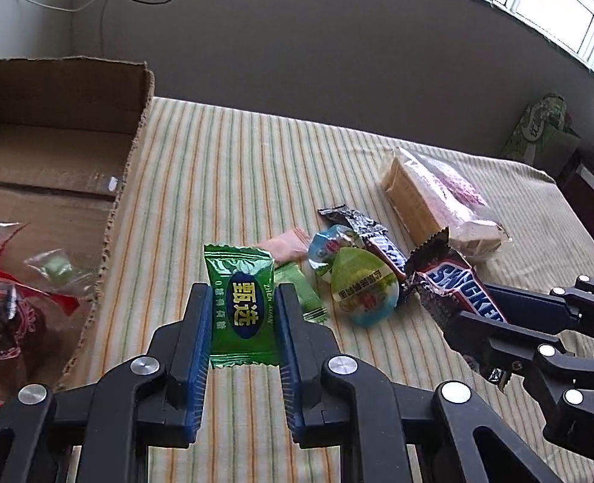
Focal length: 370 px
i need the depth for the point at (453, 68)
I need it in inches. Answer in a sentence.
Relative to the camera, the point at (453, 68) sits at a depth of 29.0 in.
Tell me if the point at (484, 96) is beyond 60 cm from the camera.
Yes.
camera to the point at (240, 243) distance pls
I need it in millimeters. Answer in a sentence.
The point at (240, 243) lies at roughly 245 mm from the camera.
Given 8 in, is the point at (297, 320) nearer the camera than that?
Yes.
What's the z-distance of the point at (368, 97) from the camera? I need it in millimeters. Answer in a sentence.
The camera sees the point at (368, 97) at a depth of 768 mm.
